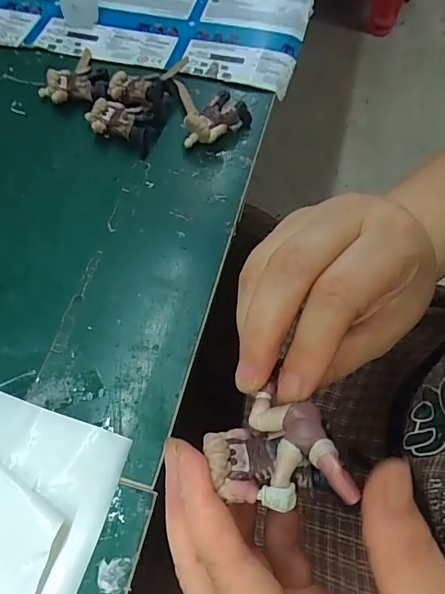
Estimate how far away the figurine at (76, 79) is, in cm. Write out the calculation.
Opposite edges: (38, 91), (106, 91)
Real size ≈ 6.0 cm
Size in pixels = 106 - 38 = 68 px
Focal length ≈ 430 px
Depth = focal length · real size / size in pixels = 430 · 6.0 / 68 = 37.9 cm
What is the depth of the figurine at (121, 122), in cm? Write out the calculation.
Opposite edges: (84, 116), (144, 130)
Real size ≈ 5.1 cm
Size in pixels = √((144 - 84)² + (130 - 116)²) = 62 px
Depth = focal length · real size / size in pixels = 430 · 5.1 / 62 = 35.4 cm
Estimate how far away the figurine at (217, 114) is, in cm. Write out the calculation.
Opposite edges: (184, 118), (252, 118)
Real size ≈ 5.8 cm
Size in pixels = 252 - 184 = 68 px
Depth = focal length · real size / size in pixels = 430 · 5.8 / 68 = 36.7 cm
